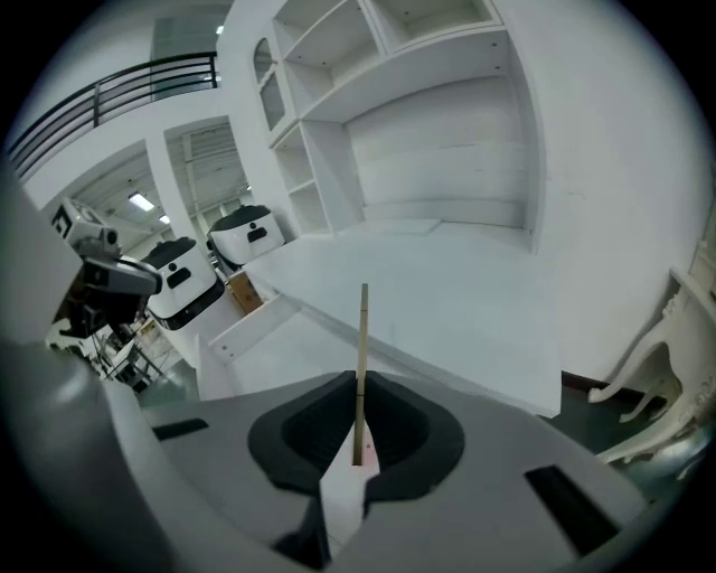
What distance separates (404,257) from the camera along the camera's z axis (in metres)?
0.391

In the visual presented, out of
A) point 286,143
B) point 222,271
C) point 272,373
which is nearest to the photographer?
point 272,373

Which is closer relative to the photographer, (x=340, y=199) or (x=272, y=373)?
(x=272, y=373)

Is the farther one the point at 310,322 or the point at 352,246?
the point at 352,246

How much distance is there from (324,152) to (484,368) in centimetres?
83.3

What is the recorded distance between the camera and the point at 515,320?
17.2 cm

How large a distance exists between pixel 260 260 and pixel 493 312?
845 millimetres

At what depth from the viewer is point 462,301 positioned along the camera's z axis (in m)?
0.228

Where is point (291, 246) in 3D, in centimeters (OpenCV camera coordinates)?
(-32.8, -19.9, 76.4)

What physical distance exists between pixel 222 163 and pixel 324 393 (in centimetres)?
461.8

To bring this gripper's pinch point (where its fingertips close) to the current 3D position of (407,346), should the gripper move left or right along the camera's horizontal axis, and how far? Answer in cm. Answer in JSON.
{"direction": "right", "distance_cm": 6.4}

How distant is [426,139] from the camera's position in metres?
0.472

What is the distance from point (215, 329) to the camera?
95.6 cm

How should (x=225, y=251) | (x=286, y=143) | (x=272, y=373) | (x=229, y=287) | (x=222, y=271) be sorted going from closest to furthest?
(x=272, y=373) < (x=286, y=143) < (x=229, y=287) < (x=225, y=251) < (x=222, y=271)

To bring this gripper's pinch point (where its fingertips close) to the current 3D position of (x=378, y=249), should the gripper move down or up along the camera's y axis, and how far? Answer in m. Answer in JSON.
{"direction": "up", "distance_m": 0.165}

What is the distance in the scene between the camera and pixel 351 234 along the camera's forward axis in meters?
0.675

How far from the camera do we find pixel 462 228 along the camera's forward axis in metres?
0.490

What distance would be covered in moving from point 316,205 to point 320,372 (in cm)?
87.6

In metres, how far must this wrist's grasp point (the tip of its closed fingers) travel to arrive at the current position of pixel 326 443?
0.048

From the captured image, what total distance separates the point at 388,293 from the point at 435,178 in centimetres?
54.3

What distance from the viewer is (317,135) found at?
1.765 ft

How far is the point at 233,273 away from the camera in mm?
1165

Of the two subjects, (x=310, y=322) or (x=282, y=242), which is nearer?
(x=310, y=322)

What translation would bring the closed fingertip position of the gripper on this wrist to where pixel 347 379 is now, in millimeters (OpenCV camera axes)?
(-1, 3, -11)

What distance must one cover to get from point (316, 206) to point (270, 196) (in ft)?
2.925

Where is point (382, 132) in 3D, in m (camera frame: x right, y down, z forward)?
(0.091, -0.644, 0.550)

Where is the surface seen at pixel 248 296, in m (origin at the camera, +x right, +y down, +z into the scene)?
(-0.719, 0.050, 0.980)
